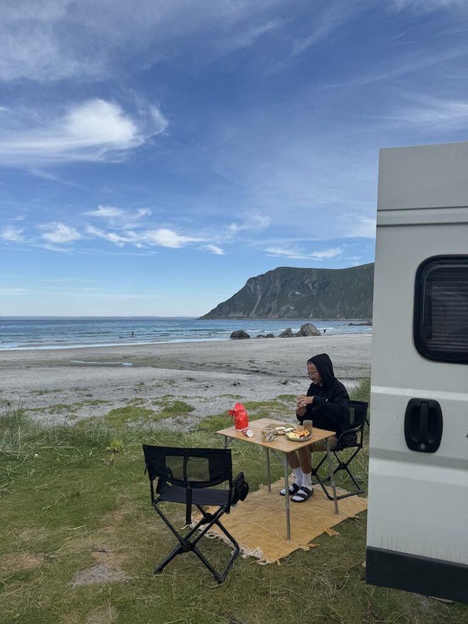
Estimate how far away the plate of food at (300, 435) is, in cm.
465.2
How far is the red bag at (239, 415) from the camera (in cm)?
505.1
